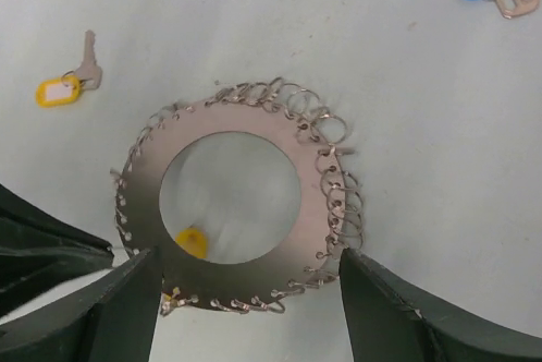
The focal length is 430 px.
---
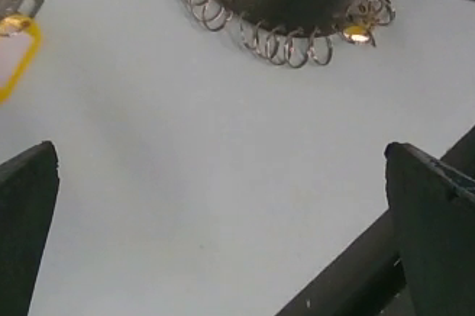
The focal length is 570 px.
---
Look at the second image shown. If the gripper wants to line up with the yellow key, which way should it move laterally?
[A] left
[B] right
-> A
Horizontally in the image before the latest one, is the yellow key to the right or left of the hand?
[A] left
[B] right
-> A
